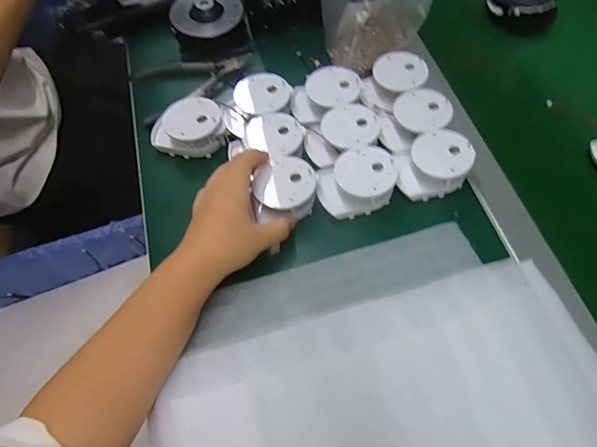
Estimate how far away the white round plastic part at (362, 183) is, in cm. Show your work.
Edge pixels: (317, 182), (396, 182)
Real size ≈ 8.3 cm
Apparent size = 396 - 317 = 79 px
Focal length ≈ 410 px
Depth = focal length × real size / apparent size = 410 × 8.3 / 79 = 43.1 cm
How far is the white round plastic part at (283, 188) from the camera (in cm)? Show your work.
Edge pixels: (251, 188), (316, 188)
Real size ≈ 6.7 cm
Apparent size = 316 - 251 = 65 px
Depth = focal length × real size / apparent size = 410 × 6.7 / 65 = 42.3 cm
